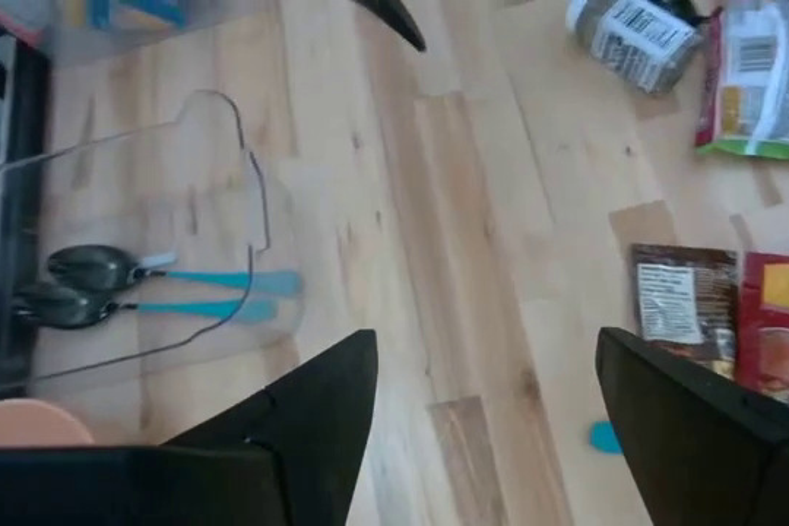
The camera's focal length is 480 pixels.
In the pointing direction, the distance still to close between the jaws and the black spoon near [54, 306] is 0.24 meters.
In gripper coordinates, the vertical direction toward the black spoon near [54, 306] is down.
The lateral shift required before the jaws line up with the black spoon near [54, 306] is 0.32 meters to the left.
